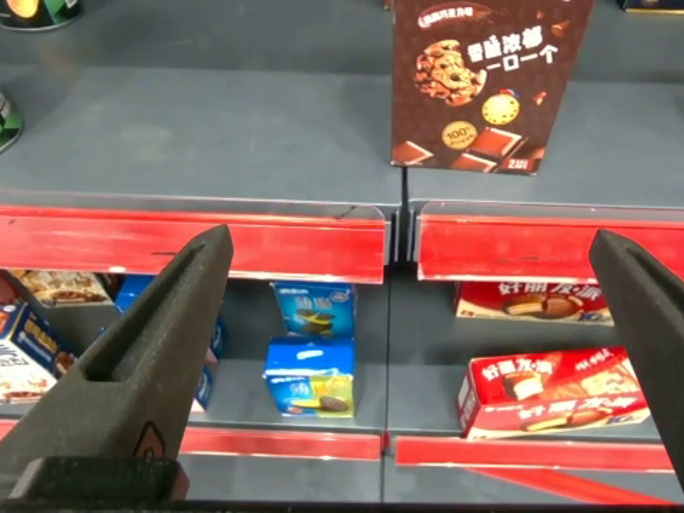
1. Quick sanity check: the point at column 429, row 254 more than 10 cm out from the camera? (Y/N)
Y
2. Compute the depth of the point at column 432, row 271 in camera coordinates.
29.2 cm
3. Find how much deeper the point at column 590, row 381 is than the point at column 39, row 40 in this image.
8.8 cm
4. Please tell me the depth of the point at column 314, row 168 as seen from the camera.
30.1 cm
